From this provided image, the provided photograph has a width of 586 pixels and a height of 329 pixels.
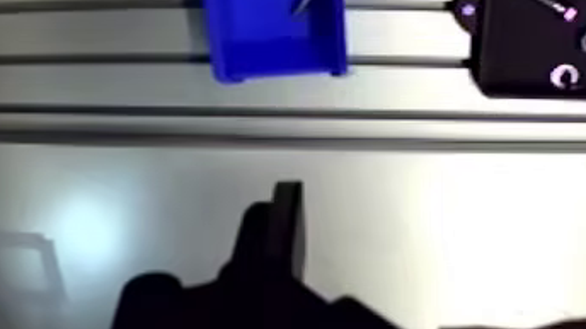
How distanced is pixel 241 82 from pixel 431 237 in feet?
0.77

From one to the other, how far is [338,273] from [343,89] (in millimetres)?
196

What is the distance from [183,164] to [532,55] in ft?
1.08

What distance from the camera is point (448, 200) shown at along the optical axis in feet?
1.96

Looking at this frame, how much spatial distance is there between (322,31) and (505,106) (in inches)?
7.00

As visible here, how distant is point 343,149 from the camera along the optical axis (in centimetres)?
58.2

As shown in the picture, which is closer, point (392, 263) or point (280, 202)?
point (280, 202)

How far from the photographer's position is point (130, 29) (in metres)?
0.55

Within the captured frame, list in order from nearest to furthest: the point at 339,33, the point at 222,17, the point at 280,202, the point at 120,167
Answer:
1. the point at 280,202
2. the point at 339,33
3. the point at 222,17
4. the point at 120,167

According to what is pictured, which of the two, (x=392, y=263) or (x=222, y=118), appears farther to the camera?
(x=392, y=263)

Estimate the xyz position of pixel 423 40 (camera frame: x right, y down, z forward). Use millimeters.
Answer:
(110, -105, 540)

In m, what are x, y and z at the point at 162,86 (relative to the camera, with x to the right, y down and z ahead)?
(-0.117, -0.069, 0.576)

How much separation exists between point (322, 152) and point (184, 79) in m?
0.14

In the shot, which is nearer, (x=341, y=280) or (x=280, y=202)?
(x=280, y=202)

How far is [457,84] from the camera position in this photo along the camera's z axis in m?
0.56

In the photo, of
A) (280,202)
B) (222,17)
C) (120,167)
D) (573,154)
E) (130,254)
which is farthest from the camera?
(130,254)

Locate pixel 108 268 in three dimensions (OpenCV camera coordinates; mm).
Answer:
(-194, 110, 663)

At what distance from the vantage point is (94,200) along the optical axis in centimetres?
62.6

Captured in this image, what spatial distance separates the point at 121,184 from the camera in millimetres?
616

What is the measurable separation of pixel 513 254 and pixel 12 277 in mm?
538

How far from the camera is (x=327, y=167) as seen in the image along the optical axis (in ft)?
1.94

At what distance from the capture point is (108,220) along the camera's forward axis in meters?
0.64

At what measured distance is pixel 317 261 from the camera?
0.65 m
